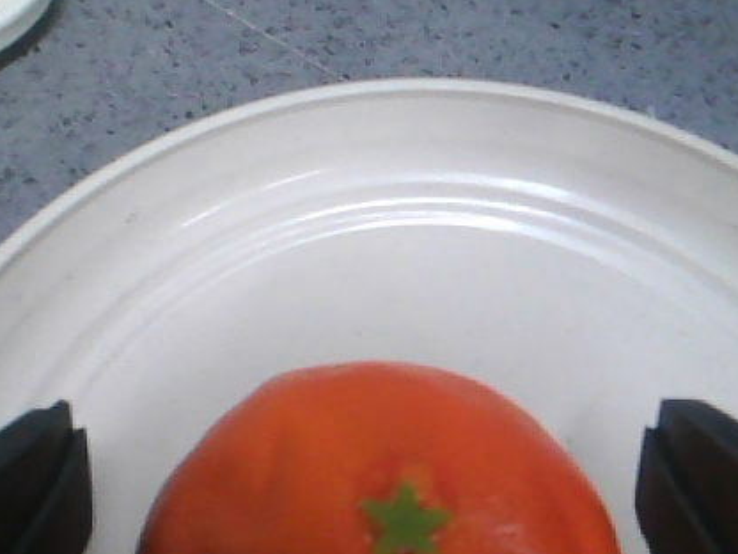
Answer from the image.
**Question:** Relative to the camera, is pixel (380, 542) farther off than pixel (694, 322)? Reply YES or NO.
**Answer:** NO.

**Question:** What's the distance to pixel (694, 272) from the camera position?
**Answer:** 18.1 centimetres.

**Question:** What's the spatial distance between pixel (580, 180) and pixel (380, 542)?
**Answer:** 10.9 centimetres.

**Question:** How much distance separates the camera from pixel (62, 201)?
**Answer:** 16.5 centimetres.

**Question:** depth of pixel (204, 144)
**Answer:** 17.4 centimetres.

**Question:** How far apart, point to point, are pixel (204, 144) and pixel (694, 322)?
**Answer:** 10.6 centimetres.

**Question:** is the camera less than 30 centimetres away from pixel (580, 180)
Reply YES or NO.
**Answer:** YES.

